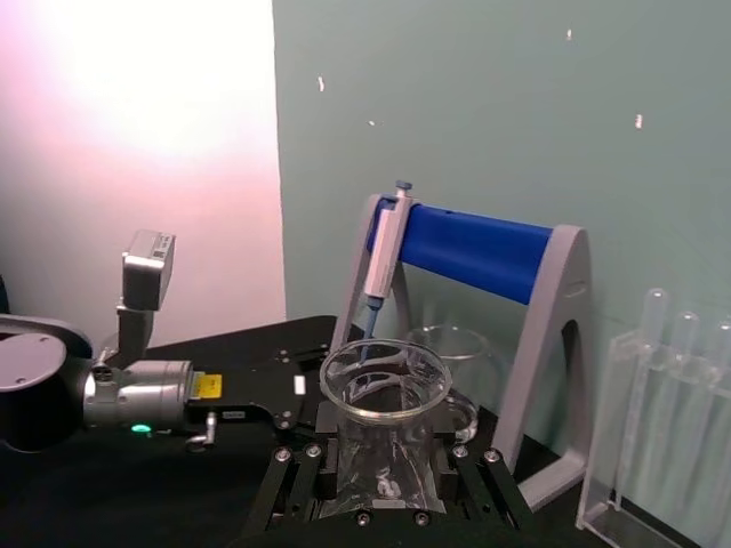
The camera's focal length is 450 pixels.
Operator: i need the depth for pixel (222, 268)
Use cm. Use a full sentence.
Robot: The range from the camera to pixel (222, 268) is 103.6 centimeters.
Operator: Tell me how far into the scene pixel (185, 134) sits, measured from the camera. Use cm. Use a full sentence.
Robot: The distance between the lens and pixel (185, 134) is 92.5 centimeters.
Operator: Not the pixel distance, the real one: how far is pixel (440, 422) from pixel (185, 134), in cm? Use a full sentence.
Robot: Going straight from pixel (440, 422) to pixel (185, 134) covers 93.6 centimeters.
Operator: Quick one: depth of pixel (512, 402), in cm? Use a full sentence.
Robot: Pixel (512, 402) is at a depth of 38.1 centimeters.
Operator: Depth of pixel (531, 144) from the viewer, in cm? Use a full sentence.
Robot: The camera is separated from pixel (531, 144) by 47.9 centimeters.
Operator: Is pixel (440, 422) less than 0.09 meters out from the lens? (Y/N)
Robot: N.
